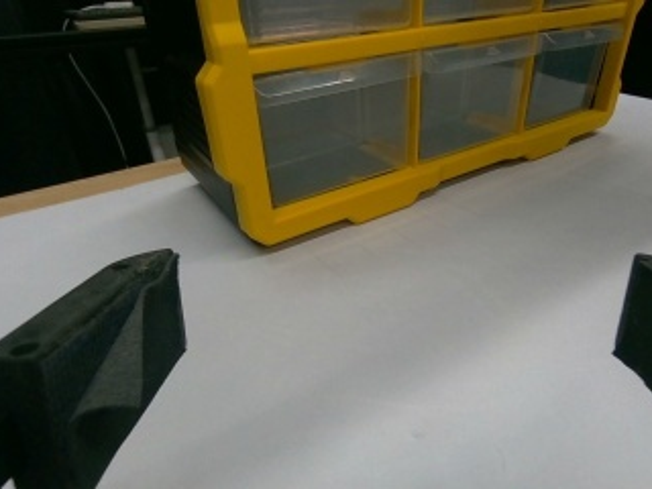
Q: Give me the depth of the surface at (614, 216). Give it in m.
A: Close to 0.301 m.
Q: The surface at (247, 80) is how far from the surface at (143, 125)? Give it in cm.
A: roughly 145.5 cm
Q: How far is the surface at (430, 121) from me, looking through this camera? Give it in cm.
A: 32.2 cm, roughly.
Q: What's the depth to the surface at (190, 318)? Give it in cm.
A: Close to 24.0 cm.
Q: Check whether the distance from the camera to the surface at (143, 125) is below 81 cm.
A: No.
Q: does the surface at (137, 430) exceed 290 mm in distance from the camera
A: No.
